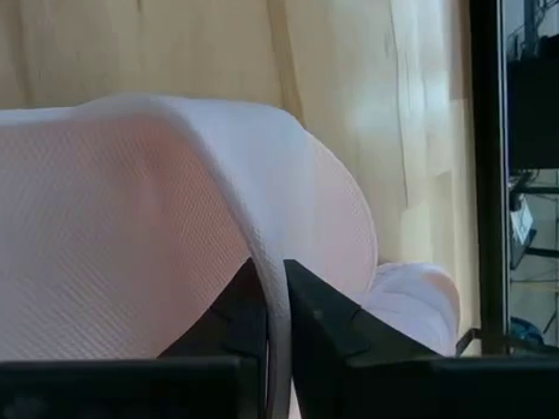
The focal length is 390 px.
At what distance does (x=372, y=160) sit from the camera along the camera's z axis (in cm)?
24.2

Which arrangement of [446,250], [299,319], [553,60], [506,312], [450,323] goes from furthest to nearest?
1. [553,60]
2. [506,312]
3. [446,250]
4. [450,323]
5. [299,319]

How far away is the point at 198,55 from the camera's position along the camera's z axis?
150 mm

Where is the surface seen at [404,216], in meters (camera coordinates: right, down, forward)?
(0.085, 0.005, 0.275)

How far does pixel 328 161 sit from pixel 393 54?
12.7cm

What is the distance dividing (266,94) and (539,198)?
370.0cm

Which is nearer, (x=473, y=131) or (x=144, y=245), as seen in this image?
(x=144, y=245)

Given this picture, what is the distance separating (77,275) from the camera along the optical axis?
4.51 inches

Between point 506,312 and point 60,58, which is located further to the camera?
point 506,312

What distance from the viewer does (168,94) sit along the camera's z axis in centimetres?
14.2

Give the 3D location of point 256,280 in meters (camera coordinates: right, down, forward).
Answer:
(-0.005, 0.016, 0.089)

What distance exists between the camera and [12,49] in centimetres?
10.5

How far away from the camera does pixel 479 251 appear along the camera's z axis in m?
0.38

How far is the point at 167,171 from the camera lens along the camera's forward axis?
12.2 centimetres

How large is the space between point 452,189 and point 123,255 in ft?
0.93

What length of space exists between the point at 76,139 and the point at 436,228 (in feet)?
0.89

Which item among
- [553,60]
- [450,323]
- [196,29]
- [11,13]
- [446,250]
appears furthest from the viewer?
[553,60]

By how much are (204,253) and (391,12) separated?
0.680 feet

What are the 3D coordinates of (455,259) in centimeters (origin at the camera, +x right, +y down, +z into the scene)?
(14.6, 4.2, 34.0)

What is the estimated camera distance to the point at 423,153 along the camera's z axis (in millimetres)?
291

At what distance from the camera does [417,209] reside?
28.7 centimetres

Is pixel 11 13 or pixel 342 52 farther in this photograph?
pixel 342 52

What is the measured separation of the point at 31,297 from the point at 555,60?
2.63 meters
